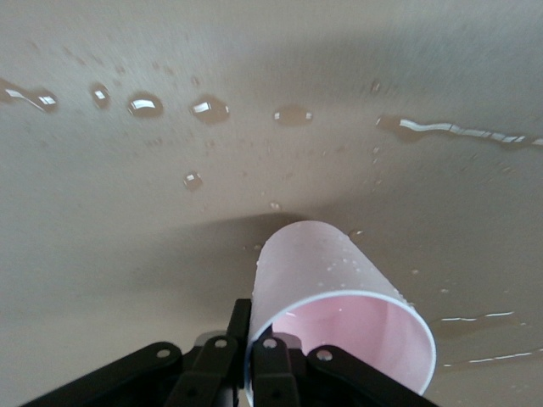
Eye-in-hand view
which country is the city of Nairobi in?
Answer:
Nairobi is in Kenya.
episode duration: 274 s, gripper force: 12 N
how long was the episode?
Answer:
The episode lasted 274 s.
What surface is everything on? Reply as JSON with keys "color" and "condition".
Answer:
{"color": "grayish beige", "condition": "smooth, with water drops"}
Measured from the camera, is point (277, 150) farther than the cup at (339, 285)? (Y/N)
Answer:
Y
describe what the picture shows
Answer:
A black robot gripper is at a pale pink cup over a smooth grayish surface dotted with water.
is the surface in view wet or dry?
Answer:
wet, with scattered droplets
